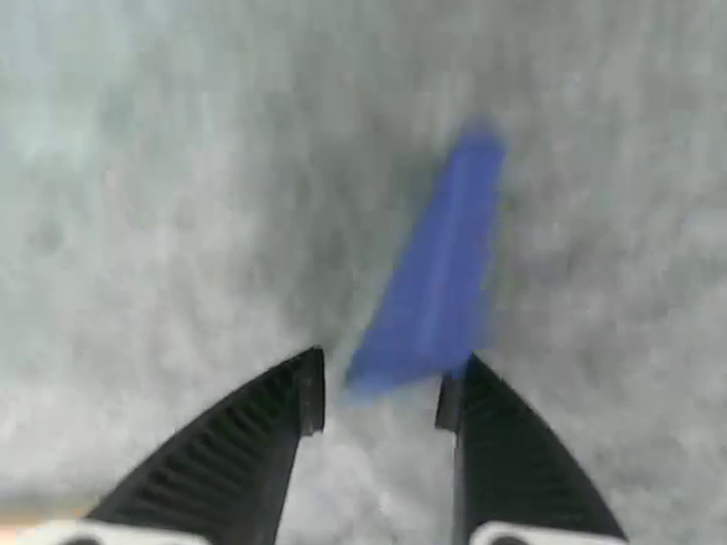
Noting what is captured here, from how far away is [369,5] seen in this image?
0.096 metres

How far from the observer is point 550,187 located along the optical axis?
0.351 ft

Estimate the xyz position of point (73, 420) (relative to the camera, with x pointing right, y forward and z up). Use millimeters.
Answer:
(-69, 133, -35)

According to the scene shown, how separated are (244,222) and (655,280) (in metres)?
0.084

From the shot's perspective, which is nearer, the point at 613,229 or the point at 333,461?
the point at 613,229

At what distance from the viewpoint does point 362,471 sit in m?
0.136

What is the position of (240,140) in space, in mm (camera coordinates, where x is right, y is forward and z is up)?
(-23, 106, 25)

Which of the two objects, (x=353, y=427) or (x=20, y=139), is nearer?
(x=20, y=139)

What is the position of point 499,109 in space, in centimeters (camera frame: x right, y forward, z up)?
(2.5, 10.2, 3.0)

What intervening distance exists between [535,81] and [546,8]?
0.46 inches

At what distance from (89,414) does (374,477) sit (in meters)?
0.069

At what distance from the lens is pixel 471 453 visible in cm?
9.3

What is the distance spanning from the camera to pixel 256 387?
0.353 feet

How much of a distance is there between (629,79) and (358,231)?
56 mm

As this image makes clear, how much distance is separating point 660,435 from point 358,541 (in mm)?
79

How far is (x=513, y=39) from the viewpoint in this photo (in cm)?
9.7

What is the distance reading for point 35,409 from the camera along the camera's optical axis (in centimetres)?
13.3

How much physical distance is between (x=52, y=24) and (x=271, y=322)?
0.069 meters

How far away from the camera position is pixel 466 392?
0.108 meters

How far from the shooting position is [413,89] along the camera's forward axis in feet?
0.332

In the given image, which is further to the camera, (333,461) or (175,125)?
(333,461)
